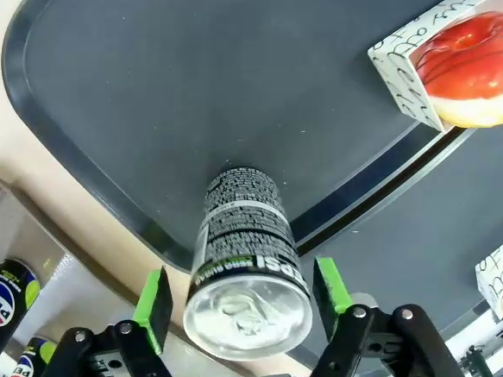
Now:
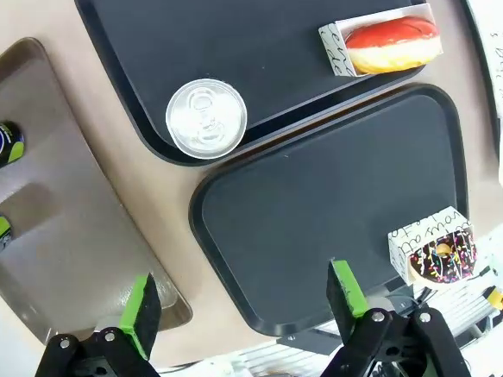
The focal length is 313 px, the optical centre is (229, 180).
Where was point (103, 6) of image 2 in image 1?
[54, 105]
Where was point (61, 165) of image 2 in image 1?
[86, 293]
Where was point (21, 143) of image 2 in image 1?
[33, 282]
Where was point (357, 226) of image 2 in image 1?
[443, 272]
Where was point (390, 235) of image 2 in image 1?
[478, 267]
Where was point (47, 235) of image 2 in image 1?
hidden
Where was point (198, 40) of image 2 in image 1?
[199, 118]
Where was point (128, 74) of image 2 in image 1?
[121, 187]
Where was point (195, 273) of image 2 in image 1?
[269, 358]
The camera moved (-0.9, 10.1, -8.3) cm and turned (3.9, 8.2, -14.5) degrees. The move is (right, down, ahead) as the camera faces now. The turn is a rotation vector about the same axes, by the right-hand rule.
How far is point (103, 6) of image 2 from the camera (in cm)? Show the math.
Same point in image 1: (54, 105)
Lens distortion: too large to triangulate
Estimated depth ≈ 26.4 cm
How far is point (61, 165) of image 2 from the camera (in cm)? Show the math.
Same point in image 1: (86, 293)
Lens distortion: too large to triangulate
Estimated depth ≈ 32.1 cm
